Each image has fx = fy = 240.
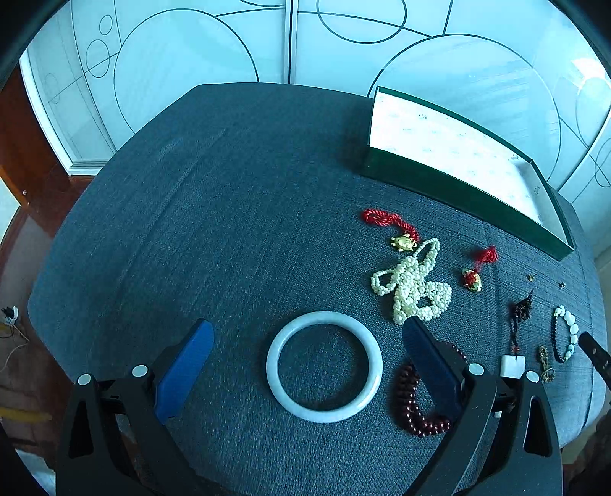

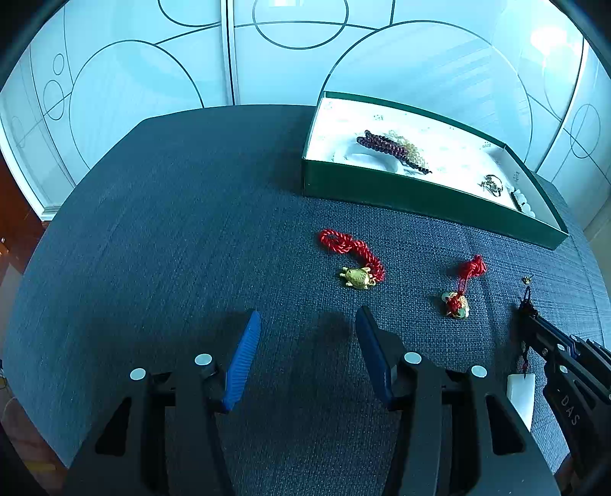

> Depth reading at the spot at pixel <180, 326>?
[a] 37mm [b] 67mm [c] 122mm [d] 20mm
c
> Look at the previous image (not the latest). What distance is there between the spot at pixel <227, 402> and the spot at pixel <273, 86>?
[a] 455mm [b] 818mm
a
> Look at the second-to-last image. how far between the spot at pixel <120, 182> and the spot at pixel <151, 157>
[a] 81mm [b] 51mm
b
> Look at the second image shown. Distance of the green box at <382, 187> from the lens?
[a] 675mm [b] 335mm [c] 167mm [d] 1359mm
c
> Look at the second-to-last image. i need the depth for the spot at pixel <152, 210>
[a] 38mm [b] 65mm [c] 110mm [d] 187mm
d
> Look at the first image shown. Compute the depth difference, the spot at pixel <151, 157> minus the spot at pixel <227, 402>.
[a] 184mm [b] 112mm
b
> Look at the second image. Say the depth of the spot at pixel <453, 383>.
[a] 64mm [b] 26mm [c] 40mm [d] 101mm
a
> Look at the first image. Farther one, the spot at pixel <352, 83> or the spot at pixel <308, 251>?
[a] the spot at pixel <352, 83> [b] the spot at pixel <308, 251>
a
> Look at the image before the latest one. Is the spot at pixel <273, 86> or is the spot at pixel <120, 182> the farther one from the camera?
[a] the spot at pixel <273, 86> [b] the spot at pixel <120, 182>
a
